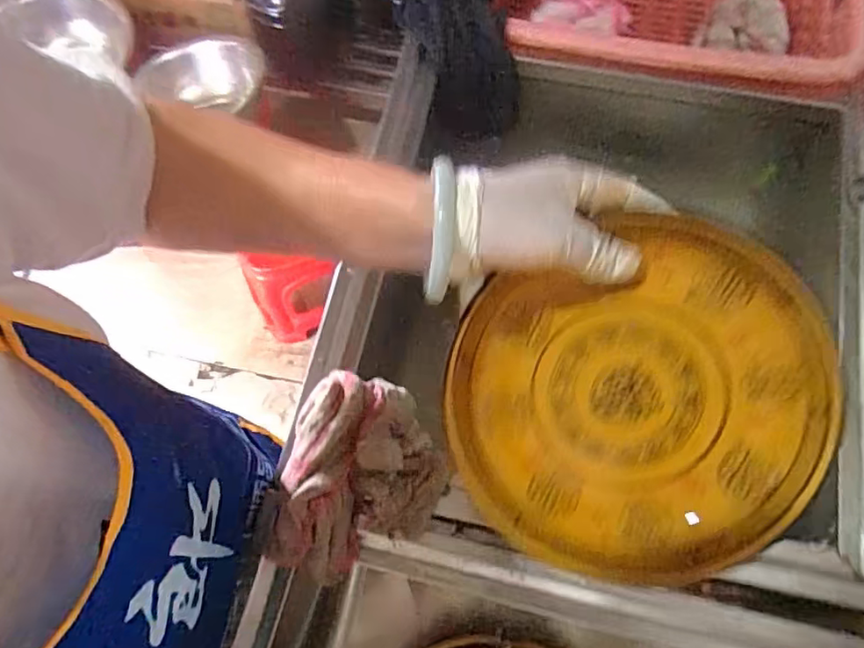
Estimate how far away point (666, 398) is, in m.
0.35
